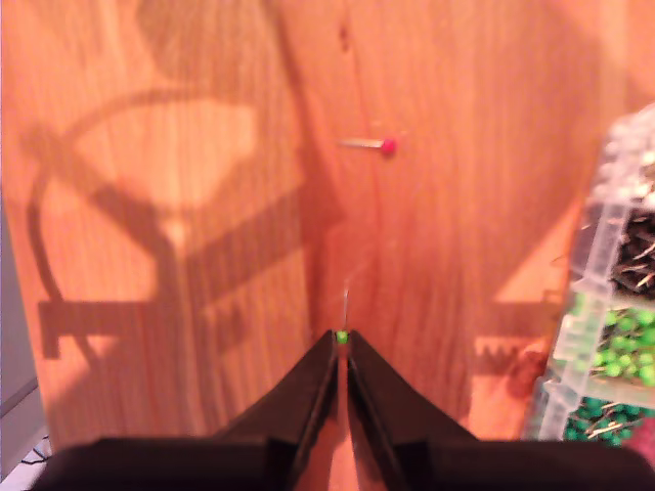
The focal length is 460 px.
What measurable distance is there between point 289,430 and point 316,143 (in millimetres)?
80

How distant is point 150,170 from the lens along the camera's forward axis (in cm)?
13.4

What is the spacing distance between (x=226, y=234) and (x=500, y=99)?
8.7cm

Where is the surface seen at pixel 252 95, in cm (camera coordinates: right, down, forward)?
(-2.3, -4.3, 13.0)

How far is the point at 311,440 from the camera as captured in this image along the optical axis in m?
0.09

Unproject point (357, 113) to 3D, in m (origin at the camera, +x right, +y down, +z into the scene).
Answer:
(0.007, -0.038, 0.130)

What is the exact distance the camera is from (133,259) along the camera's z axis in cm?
13.8

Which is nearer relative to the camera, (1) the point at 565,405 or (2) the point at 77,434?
(1) the point at 565,405

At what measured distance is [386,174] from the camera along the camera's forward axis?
13.3cm

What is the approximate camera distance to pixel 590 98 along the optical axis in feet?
0.42

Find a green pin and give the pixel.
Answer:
[343,333]

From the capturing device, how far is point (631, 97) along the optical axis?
0.13m

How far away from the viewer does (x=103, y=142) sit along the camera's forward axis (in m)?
0.13

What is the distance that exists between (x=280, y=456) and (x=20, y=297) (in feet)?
0.39

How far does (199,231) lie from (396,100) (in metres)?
0.07

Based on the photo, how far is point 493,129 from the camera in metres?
0.13
